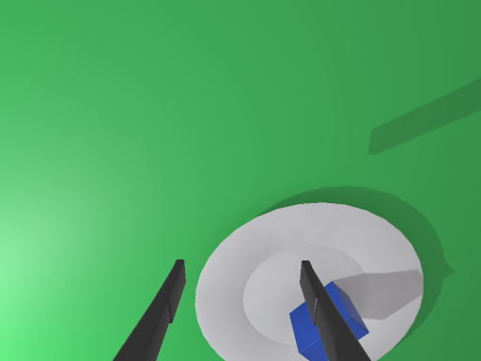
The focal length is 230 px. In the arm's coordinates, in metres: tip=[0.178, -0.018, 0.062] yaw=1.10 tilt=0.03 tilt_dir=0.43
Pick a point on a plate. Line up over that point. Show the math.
Plate: pixel (269, 274)
Where the gripper would land: (241, 217)
Gap right in the picture: about 0.032 m
Gap up in the picture: about -0.071 m
Picture right, in the arm's axes = (cos(yaw), sin(yaw)) = (cos(1.10), sin(1.10)) = (0.454, 0.891)
Picture up, in the arm's axes = (-sin(yaw), cos(yaw)) = (-0.891, 0.454)
Move = gap right * picture right + gap up * picture up = 0.032 * (0.454, 0.891) + (-0.071) * (-0.891, 0.454) = (0.078, -0.004) m
Goal = tip + move = (0.178, -0.018) + (0.078, -0.004) = (0.256, -0.022) m
Length of the move = sqrt(0.078^2 + (-0.004)^2) = 0.078 m
Already lined up (within 0.02 m)? 0.078 >= 0.02, so no
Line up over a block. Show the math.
Block: pixel (310, 333)
Where the gripper would land: (241, 217)
Gap right in the picture: about 0.072 m
Gap up in the picture: about -0.113 m
Picture right, in the arm's axes = (cos(yaw), sin(yaw)) = (cos(1.10), sin(1.10)) = (0.454, 0.891)
Picture up, in the arm's axes = (-sin(yaw), cos(yaw)) = (-0.891, 0.454)
Move = gap right * picture right + gap up * picture up = 0.072 * (0.454, 0.891) + (-0.113) * (-0.891, 0.454) = (0.133, 0.013) m
Goal = tip + move = (0.178, -0.018) + (0.133, 0.013) = (0.311, -0.005) m
Length of the move = sqrt(0.133^2 + 0.013^2) = 0.134 m
Already lined up (within 0.02 m)? 0.134 >= 0.02, so no
